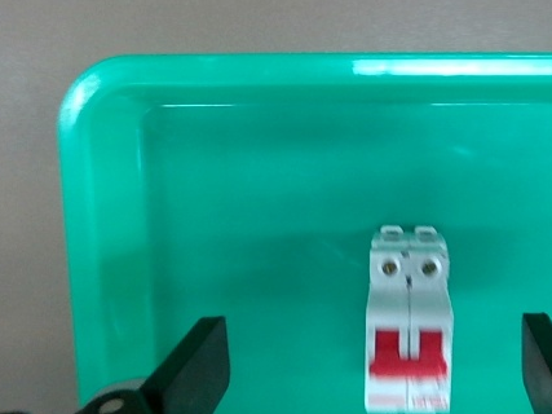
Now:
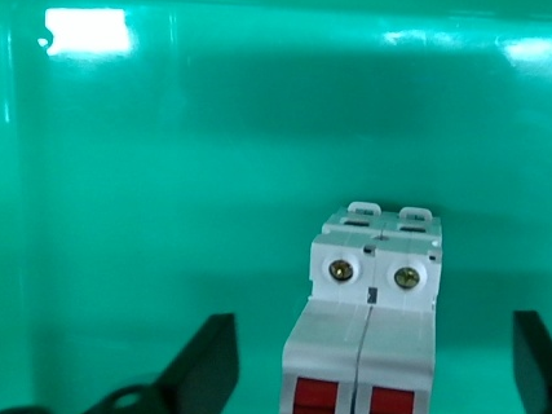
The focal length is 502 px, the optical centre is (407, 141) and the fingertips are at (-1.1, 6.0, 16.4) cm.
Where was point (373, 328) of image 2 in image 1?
[413, 298]
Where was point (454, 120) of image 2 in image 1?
[444, 168]
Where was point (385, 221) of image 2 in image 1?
[408, 237]
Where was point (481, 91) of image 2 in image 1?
[459, 149]
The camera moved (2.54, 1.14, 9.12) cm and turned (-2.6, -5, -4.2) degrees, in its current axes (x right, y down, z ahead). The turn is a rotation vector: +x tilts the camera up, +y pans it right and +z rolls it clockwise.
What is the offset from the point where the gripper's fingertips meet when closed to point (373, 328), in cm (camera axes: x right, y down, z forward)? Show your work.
Match in image 1: (413, 298)
Lens distortion: small
Without the rotation = (413, 298) rotated by (2.6, 5, 4.2) degrees = (446, 275)
Shift in x = 446 - 373 = 73 px
Pixels from centre = 446 - 407 = 39 px
Depth = (focal length * move right - pixels from centre * move ahead) / shift = (502 * 2.54 - 39 * 9.12) / 73 = (1275.08 - 355.68) / 73 = 919.4 / 73 = 12.6 cm
Right of the camera = (x - centre x) * depth / focal length = (373 - 407) * 12.6 / 502 = -0.9 cm
Down from the camera = (y - centre y) * depth / focal length = (328 - 141) * 12.6 / 502 = 4.7 cm
Offset = (right, down, depth) - fingertips = (-0.9, 4.7, 12.6) - (-1.1, 6.0, 16.4) = (0.2, -1.3, -3.8) cm
If I closed now, would that point be between the fingertips? maybe
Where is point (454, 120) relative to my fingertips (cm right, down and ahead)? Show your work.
Match in image 1: (444, 168)
Lens distortion: small
Without the rotation = (444, 168) rotated by (2.6, 5, 4.2) degrees = (487, 150)
Shift in x = 487 - 454 = 33 px
Pixels from centre = 487 - 407 = 80 px
Depth = (focal length * move right - pixels from centre * move ahead) / shift = (502 * 2.54 - 80 * 9.12) / 33 = (1275.08 - 729.6) / 33 = 545.48 / 33 = 16.5 cm
Right of the camera = (x - centre x) * depth / focal length = (454 - 407) * 16.5 / 502 = 1.5 cm
Down from the camera = (y - centre y) * depth / focal length = (120 - 141) * 16.5 / 502 = -0.7 cm
Offset = (right, down, depth) - fingertips = (1.5, -0.7, 16.5) - (-1.1, 6.0, 16.4) = (2.6, -6.7, 0.1) cm
If I closed now, would that point be between the fingertips? no
